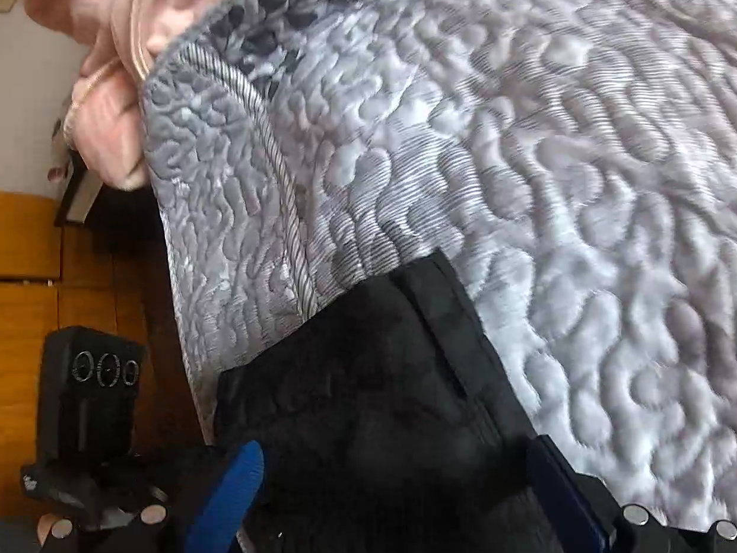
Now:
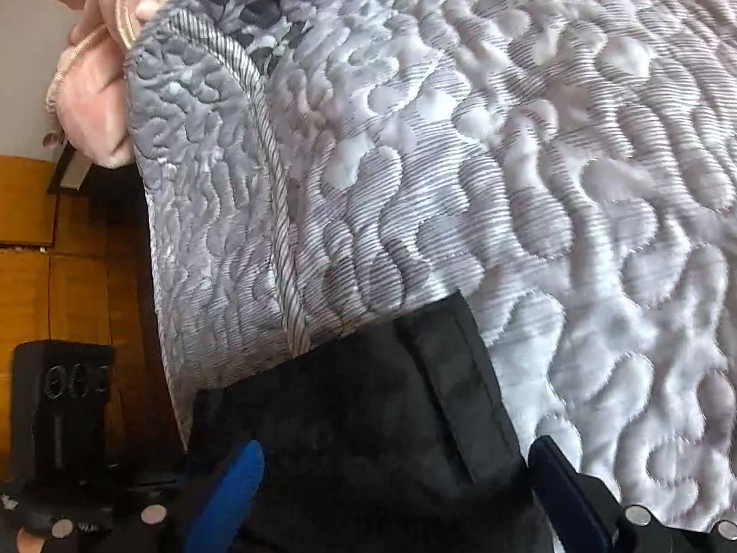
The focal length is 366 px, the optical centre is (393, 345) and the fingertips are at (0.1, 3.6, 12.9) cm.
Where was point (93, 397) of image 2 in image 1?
[121, 388]
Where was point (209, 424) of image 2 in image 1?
[230, 403]
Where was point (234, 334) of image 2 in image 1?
[253, 325]
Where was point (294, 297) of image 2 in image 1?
[307, 283]
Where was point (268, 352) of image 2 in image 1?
[285, 333]
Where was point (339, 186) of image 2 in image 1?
[340, 184]
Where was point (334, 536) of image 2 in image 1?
[352, 489]
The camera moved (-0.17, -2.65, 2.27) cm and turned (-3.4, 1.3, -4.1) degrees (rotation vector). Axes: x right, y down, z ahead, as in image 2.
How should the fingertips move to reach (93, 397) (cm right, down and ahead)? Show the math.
In image 1: (121, 388)
Lens distortion: too large to triangulate
Depth by eye ≈ 18.2 cm
Right of the camera ≈ -20.2 cm
Down from the camera ≈ 3.5 cm
From the fingertips = (right, down, depth) - fingertips = (-20.2, 3.5, 18.2) - (0.1, 3.6, 12.9) = (-20.3, -0.1, 5.3) cm
Would the fingertips close on that exact spot? no
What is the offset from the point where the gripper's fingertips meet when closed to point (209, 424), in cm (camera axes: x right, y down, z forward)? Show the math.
In image 1: (230, 403)
Lens distortion: too large to triangulate
Depth by eye ≈ 15.4 cm
Right of the camera ≈ -8.7 cm
Down from the camera ≈ 3.7 cm
From the fingertips = (right, down, depth) - fingertips = (-8.7, 3.7, 15.4) - (0.1, 3.6, 12.9) = (-8.8, 0.1, 2.5) cm
Would the fingertips close on that exact spot? no
